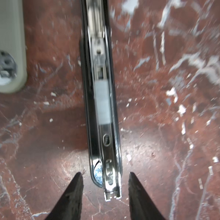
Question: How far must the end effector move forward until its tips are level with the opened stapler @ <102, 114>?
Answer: Something like 3.4 centimetres.

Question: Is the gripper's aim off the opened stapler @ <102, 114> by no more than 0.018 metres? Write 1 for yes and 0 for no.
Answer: 0

